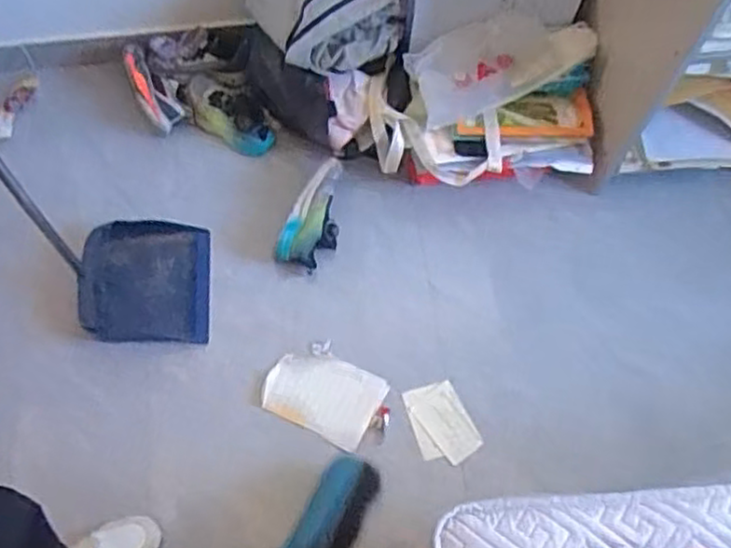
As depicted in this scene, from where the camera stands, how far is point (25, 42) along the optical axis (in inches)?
57.61

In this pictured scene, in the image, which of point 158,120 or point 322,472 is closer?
point 322,472

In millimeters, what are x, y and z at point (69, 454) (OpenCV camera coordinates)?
(-513, 313, 1203)

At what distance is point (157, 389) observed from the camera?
1.27m

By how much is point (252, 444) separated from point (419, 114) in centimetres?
68.6

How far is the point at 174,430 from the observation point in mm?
1248

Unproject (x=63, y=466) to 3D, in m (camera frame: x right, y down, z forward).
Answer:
(-0.517, 0.330, 1.191)

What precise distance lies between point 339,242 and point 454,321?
265 mm

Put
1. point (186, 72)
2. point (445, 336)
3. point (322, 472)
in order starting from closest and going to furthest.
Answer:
point (322, 472) < point (445, 336) < point (186, 72)

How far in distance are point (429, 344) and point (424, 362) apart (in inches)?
1.40

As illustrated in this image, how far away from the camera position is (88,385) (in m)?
1.26

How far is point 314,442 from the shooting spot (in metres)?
1.24

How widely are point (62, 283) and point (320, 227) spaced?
0.52 metres

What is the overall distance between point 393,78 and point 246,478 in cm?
79.9

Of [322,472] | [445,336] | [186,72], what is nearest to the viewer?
[322,472]

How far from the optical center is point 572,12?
1.30 m

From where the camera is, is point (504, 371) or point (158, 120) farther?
point (158, 120)

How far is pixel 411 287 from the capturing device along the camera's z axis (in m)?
1.36

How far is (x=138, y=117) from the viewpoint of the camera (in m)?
1.49

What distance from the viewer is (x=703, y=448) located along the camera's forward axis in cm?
125.8

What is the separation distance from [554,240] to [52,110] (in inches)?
42.54

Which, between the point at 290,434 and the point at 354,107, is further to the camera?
the point at 354,107

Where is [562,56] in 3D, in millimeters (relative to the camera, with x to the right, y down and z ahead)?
(367, -407, 1355)
